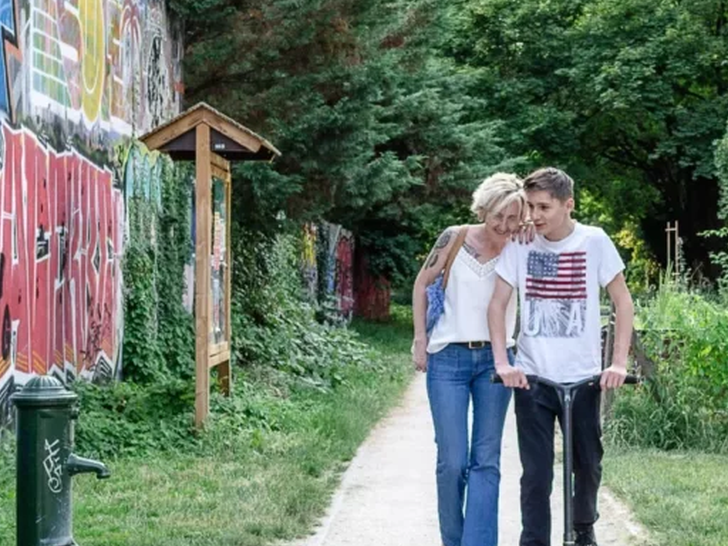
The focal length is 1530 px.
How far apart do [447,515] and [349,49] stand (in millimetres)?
11166

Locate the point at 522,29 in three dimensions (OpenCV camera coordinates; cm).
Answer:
(357, -551, 3514)

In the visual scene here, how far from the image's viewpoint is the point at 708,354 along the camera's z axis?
12.0 metres

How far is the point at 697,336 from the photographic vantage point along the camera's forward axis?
39.3ft

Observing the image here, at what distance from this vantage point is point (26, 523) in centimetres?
607

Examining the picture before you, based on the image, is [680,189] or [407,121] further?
[680,189]

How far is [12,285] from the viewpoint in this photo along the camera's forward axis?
10660 mm

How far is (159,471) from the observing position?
33.2 ft

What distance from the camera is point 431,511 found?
9136 mm

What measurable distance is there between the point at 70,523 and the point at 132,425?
535 cm

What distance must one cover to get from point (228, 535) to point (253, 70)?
10711 mm

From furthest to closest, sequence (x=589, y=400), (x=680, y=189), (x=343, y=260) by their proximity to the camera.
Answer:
(x=680, y=189)
(x=343, y=260)
(x=589, y=400)

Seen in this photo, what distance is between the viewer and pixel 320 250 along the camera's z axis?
27330 mm

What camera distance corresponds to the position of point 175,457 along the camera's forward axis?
1090cm

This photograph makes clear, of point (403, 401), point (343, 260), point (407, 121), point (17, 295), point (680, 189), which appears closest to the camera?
point (17, 295)

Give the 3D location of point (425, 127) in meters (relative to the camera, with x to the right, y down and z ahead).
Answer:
(0.94, -2.23, 23.62)

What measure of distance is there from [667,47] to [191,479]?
26.2m

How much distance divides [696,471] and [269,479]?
9.53 ft

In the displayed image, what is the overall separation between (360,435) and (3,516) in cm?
539

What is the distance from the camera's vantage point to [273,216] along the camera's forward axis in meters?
18.1

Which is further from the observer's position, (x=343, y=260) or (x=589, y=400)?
(x=343, y=260)

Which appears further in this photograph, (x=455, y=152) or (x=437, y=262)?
(x=455, y=152)

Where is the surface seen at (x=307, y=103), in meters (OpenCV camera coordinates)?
(-0.64, -1.93, 17.44)
